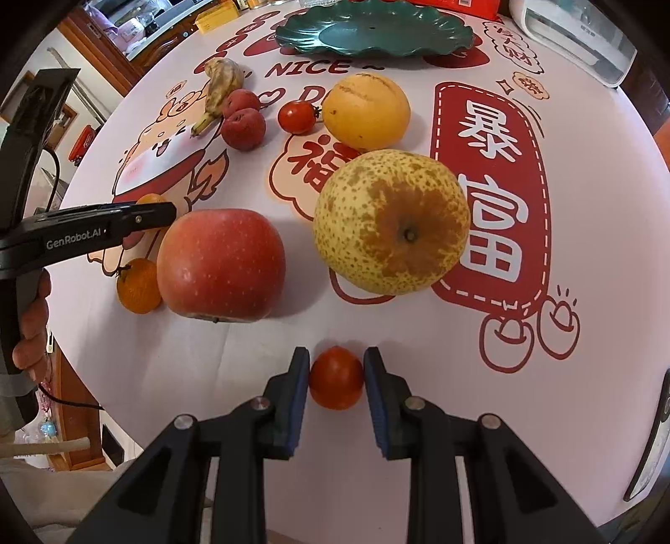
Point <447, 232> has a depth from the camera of 9.2 centimetres.
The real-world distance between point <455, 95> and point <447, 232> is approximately 17.3 centimetres.
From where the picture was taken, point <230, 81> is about 17.0 centimetres away.
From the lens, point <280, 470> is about 12.7 centimetres away.
